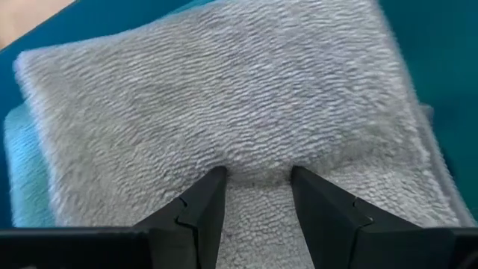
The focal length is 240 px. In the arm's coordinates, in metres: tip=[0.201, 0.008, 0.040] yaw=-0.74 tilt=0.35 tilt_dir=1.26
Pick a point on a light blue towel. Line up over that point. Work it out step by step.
Light blue towel: pixel (32, 215)
Going straight down, the gripper lands at: (263, 178)
Offset right in the picture ≈ -0.111 m
Offset up in the picture ≈ -0.019 m
Picture right, in the arm's axes = (cos(yaw), sin(yaw)) = (cos(-0.74), sin(-0.74)) = (0.738, -0.674)
Picture up, in the arm's axes = (-sin(yaw), cos(yaw)) = (0.674, 0.738)
Move = offset right · picture right + offset up · picture up = -0.111 · (0.738, -0.674) + (-0.019) · (0.674, 0.738) = (-0.095, 0.061) m
New position = tip + move = (0.201, 0.008) + (-0.095, 0.061) = (0.106, 0.069) m
Distance to move = √((-0.095)² + 0.061²) = 0.113 m
Lined up to begin with (within 0.02 m)? 0.113 ≥ 0.02, so no
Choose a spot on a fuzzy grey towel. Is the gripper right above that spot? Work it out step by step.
Fuzzy grey towel: pixel (255, 86)
Going straight down, the gripper lands at: (263, 178)
Offset right in the picture ≈ -0.003 m
Offset up in the picture ≈ 0.042 m
Picture right, in the arm's axes = (cos(yaw), sin(yaw)) = (cos(-0.74), sin(-0.74)) = (0.738, -0.674)
Picture up, in the arm's axes = (-sin(yaw), cos(yaw)) = (0.674, 0.738)
Move = offset right · picture right + offset up · picture up = -0.003 · (0.738, -0.674) + 0.042 · (0.674, 0.738) = (0.026, 0.033) m
New position = tip + move = (0.201, 0.008) + (0.026, 0.033) = (0.227, 0.041) m
Distance to move = √(0.026² + 0.033²) = 0.042 m
Lined up (within 0.02 m)? 0.042 ≥ 0.02, so no
